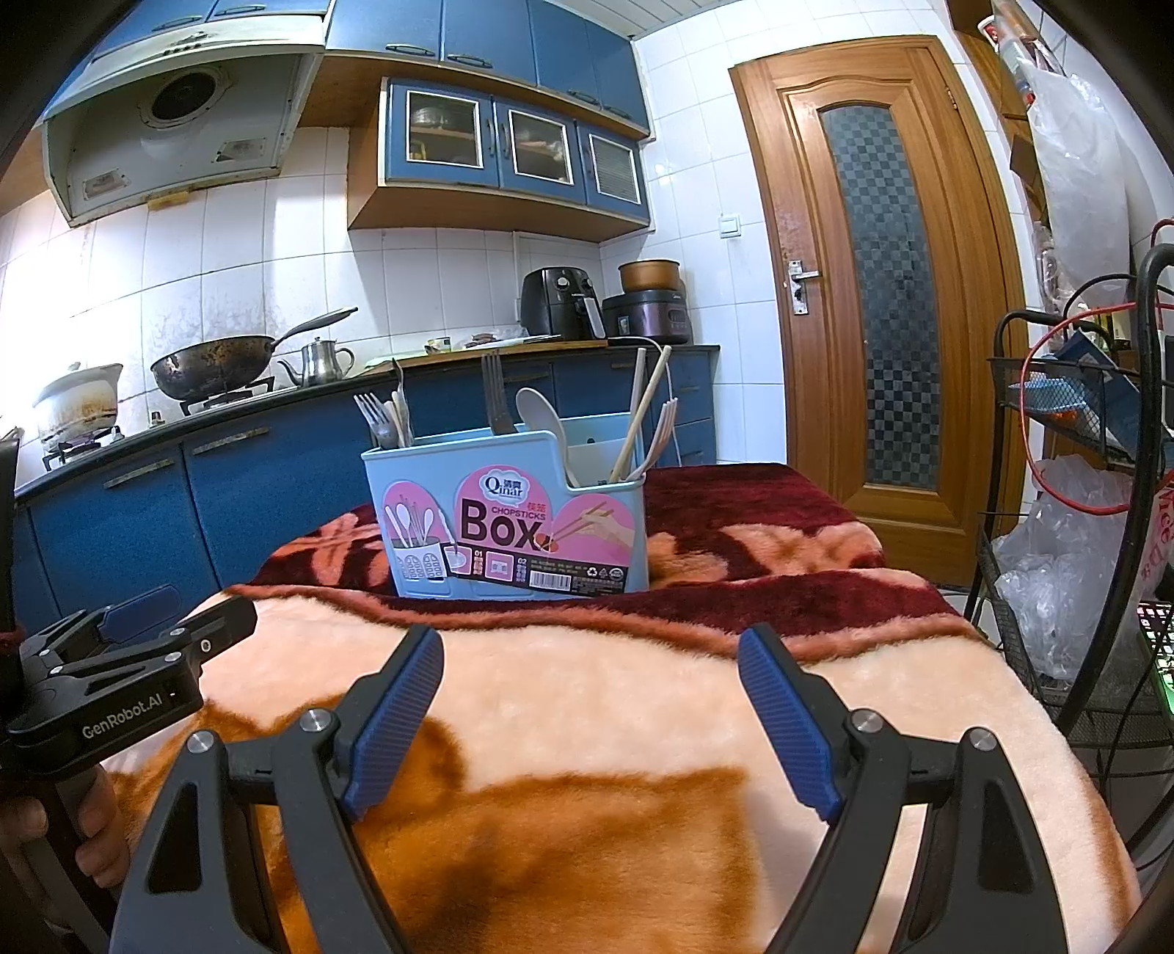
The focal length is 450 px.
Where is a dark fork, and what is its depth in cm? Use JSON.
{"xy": [499, 419], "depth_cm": 26.4}
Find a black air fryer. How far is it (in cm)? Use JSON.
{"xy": [560, 303], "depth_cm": 127.8}
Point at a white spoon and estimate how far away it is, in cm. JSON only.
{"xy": [536, 409], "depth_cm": 29.7}
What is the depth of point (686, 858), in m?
0.105
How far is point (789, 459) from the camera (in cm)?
141.8
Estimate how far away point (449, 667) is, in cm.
21.8
